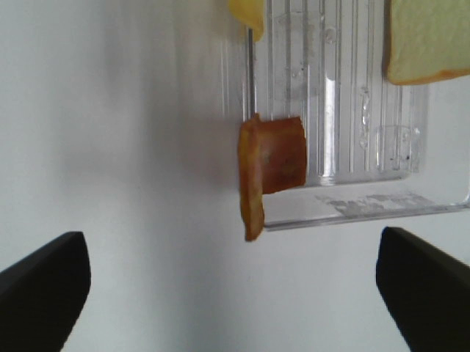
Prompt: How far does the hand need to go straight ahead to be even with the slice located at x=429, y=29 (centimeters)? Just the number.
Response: 10.6

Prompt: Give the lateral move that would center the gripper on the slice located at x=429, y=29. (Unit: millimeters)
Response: 107 to the right

